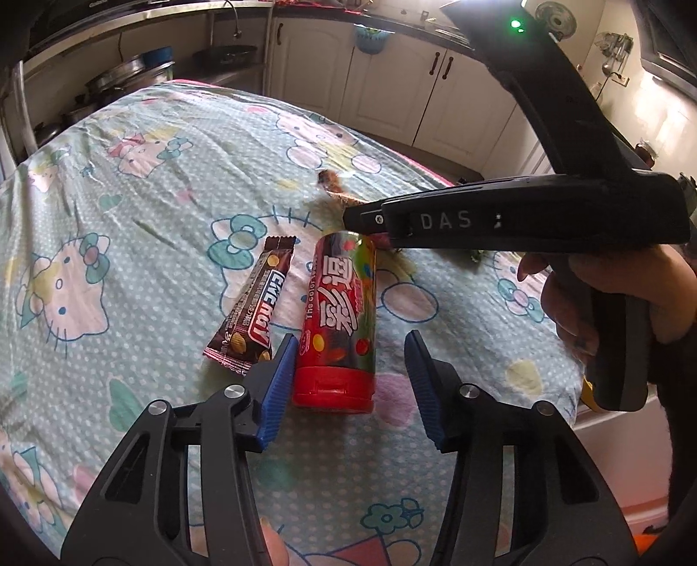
Need the closer of the Hello Kitty tablecloth at <153, 174> and the red candy tube at <338, 322> to the camera.
I'd say the red candy tube.
Give me the range from the camera to the brown chocolate bar wrapper at <255, 314>.
I'd say 12.1 cm.
distance from camera to point <529, 82>?
5.4 cm.
